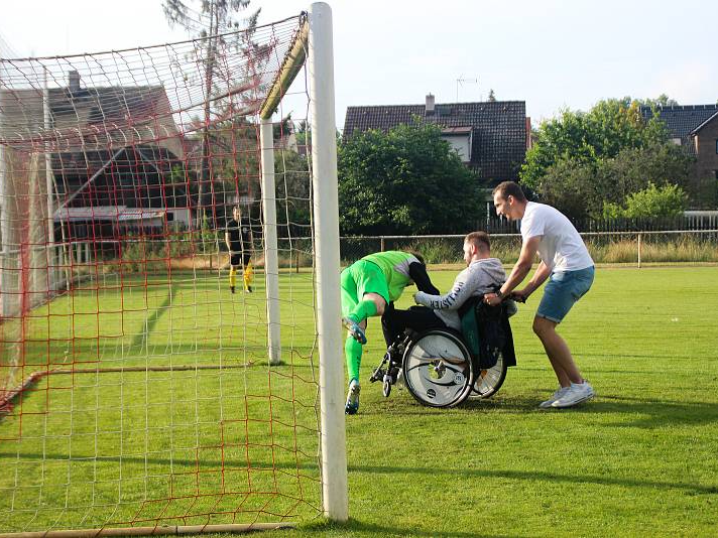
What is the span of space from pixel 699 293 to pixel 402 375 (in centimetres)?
1307

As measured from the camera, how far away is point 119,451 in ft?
20.1

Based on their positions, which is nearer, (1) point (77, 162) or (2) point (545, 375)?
(2) point (545, 375)

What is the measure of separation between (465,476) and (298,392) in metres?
3.03

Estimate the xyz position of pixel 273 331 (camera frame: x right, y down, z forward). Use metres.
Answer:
(-0.95, 0.70, 9.80)

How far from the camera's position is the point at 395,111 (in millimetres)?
54950

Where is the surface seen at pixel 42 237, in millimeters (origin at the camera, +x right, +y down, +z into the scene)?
(-6451, -648, 17899)

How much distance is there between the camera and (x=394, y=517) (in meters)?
4.57

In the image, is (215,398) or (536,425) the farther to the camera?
(215,398)

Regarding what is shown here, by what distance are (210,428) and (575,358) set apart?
16.0ft

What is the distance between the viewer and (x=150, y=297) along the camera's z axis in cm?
2002

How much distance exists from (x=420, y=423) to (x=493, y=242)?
24180 mm

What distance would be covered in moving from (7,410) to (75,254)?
18542mm

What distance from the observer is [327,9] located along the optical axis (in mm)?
4389

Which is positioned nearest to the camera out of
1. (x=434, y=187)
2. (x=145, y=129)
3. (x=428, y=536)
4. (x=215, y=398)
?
(x=428, y=536)

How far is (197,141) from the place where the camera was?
23.3ft

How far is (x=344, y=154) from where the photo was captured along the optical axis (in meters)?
37.8

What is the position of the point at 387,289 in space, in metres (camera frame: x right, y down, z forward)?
(0.24, 0.18, 7.53)

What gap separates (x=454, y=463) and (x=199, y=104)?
2967mm

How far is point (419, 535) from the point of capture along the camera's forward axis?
4.29 m

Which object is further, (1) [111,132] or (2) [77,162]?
(2) [77,162]

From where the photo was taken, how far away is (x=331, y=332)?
448 centimetres

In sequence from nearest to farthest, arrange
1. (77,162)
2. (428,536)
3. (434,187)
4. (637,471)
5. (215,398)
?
1. (428,536)
2. (637,471)
3. (215,398)
4. (77,162)
5. (434,187)
